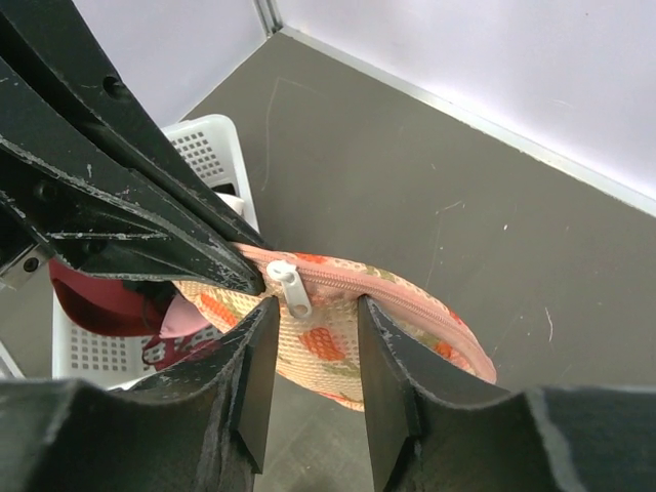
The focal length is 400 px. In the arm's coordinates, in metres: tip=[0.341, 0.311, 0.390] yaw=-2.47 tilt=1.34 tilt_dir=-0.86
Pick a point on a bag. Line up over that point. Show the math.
Bag: at (318, 289)
Where the gripper would land: (317, 303)
Offset right in the image ≈ 0.002 m
Offset up in the image ≈ 0.002 m
Image right, in the arm's axes = (cos(yaw), sin(yaw)) = (cos(-2.47), sin(-2.47)) = (-0.783, -0.622)
Image up, in the arm's axes = (-sin(yaw), cos(yaw)) = (0.622, -0.783)
Move = offset right × image right + offset up × image up = 0.002 × (-0.783, -0.622) + 0.002 × (0.622, -0.783) = (0.000, -0.003) m
New position = tip + move = (0.341, 0.311) + (0.000, -0.003) = (0.341, 0.308) m
Distance to move = √(0.000² + (-0.003)²) = 0.003 m
Already lined up (within 0.02 m)? 0.003 < 0.02, so yes
